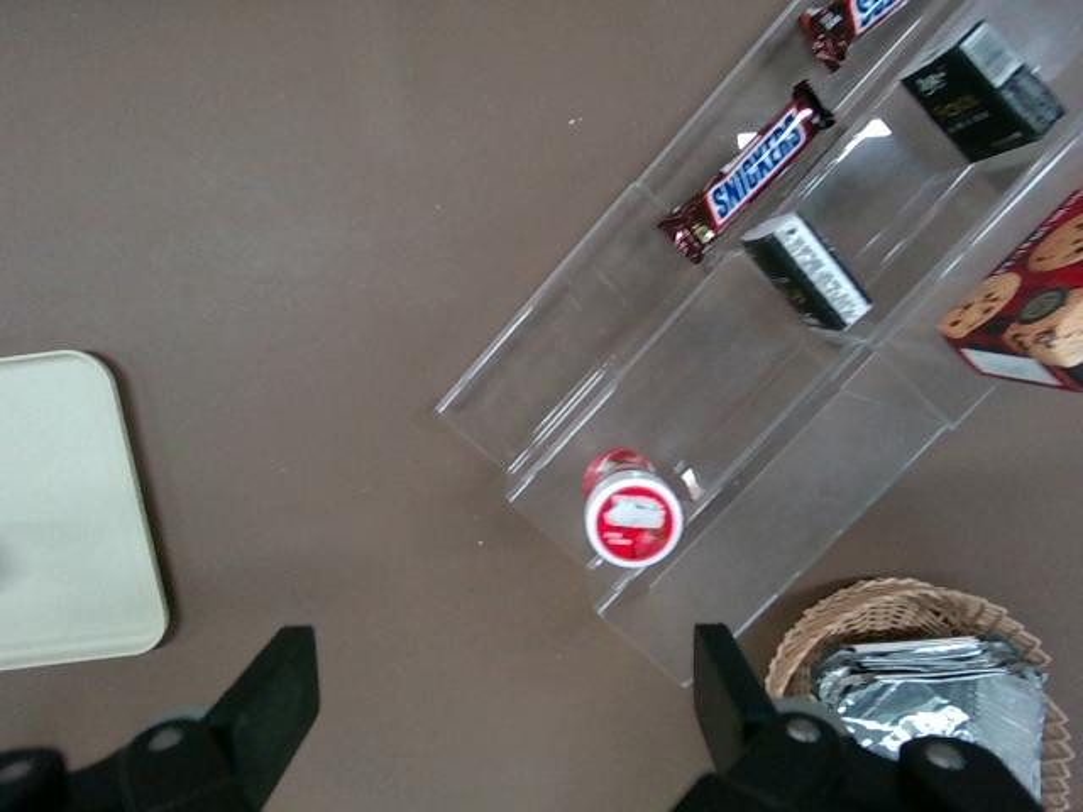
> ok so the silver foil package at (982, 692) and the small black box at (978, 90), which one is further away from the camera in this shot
The silver foil package
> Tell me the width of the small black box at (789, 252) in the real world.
38 millimetres
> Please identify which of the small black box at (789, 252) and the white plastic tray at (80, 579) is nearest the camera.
The small black box
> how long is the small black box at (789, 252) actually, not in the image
79 millimetres
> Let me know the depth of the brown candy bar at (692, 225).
470 millimetres
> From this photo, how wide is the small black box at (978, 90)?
71 millimetres
